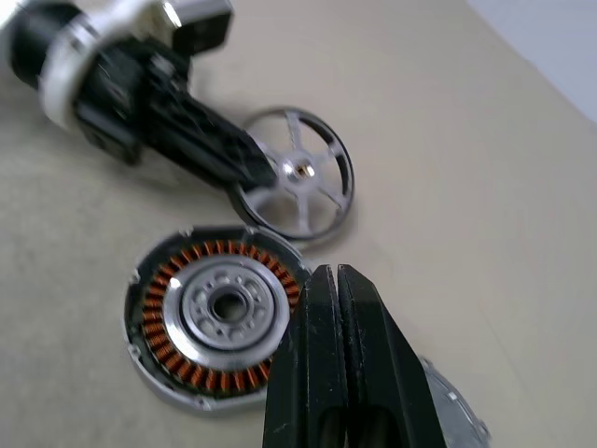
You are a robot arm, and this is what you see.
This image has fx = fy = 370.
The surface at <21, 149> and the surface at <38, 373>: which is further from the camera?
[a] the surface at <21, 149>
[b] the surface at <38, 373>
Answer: a
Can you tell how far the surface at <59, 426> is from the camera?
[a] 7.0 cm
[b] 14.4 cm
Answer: b
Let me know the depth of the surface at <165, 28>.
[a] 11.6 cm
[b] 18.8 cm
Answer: b
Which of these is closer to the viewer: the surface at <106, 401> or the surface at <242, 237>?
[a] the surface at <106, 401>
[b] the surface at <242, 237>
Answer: a
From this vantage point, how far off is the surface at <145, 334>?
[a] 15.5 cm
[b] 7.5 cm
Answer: a
